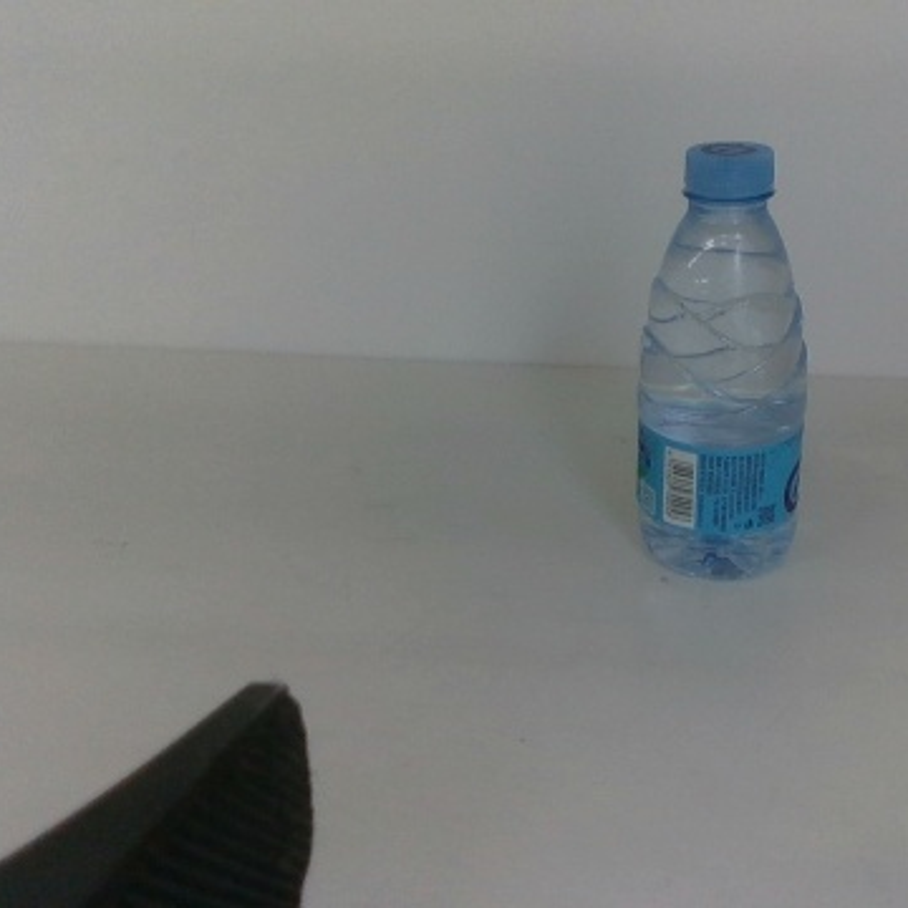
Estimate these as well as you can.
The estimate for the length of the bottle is 16.5 centimeters.
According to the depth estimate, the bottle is 41.0 centimeters from the camera.
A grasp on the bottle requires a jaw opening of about 6.1 centimeters.
